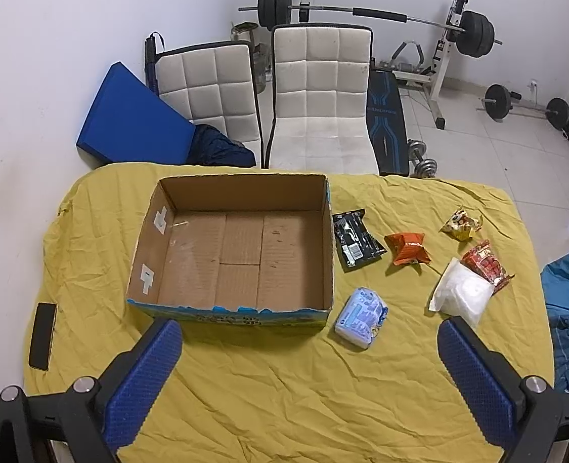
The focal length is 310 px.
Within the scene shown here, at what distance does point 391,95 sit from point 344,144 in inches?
33.54

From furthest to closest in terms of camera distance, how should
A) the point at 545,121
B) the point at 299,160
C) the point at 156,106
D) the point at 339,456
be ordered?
the point at 545,121
the point at 299,160
the point at 156,106
the point at 339,456

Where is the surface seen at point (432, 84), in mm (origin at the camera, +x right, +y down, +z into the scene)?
(1062, -1072, 1892)

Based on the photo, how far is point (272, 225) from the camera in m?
0.605

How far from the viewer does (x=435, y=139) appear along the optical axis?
175.7 centimetres

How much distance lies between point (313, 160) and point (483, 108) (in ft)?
5.787

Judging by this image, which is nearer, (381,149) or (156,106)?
(156,106)

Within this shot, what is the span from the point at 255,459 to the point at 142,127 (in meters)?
0.912

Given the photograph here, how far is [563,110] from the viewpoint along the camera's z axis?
170.2cm

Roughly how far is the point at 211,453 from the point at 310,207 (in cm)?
50.8

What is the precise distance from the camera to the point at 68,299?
22.66 inches

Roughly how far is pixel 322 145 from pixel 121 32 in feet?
2.847

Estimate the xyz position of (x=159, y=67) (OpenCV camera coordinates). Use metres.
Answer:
(-0.437, -0.554, 0.895)

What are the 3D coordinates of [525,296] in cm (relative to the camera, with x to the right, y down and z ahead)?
(53.0, 14.8, 52.7)

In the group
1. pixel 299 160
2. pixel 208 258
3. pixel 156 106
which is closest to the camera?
pixel 208 258

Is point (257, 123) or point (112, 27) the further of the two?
point (257, 123)

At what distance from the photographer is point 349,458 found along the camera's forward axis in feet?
1.385

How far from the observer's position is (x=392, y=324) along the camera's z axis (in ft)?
1.718

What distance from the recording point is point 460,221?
599mm

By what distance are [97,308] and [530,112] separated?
312.0 cm

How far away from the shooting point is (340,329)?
0.496 meters

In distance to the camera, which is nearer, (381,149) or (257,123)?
(257,123)

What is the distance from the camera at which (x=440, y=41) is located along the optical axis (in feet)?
5.298
